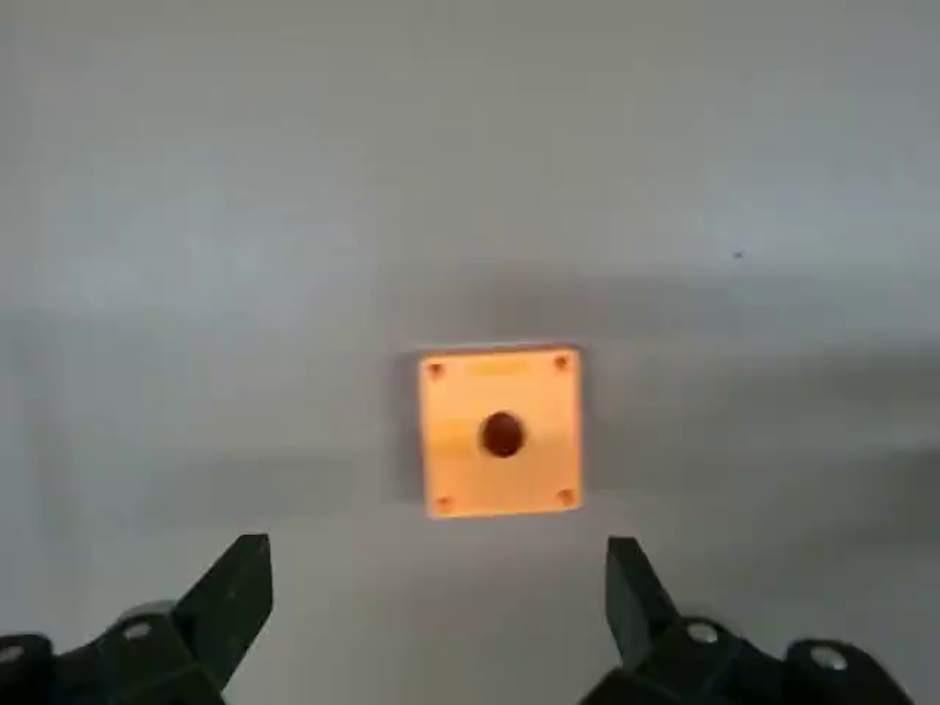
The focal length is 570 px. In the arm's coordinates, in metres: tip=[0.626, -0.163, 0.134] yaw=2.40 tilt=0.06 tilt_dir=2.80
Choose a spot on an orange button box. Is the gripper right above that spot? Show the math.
Orange button box: pixel (500, 434)
Going straight down, the gripper lands at: (446, 446)
Offset right in the picture ~ 0.025 m
Offset up in the picture ~ 0.005 m
Picture right, in the arm's axes = (cos(yaw), sin(yaw)) = (cos(2.40), sin(2.40)) = (-0.737, 0.675)
Picture up, in the arm's axes = (-sin(yaw), cos(yaw)) = (-0.675, -0.737)
Move = offset right * picture right + offset up * picture up = 0.025 * (-0.737, 0.675) + 0.005 * (-0.675, -0.737) = (-0.022, 0.013) m
New position = tip + move = (0.626, -0.163) + (-0.022, 0.013) = (0.604, -0.150) m
Distance to move = sqrt((-0.022)**2 + 0.013**2) = 0.026 m
Lined up (within 0.02 m)? 0.026 >= 0.02, so no
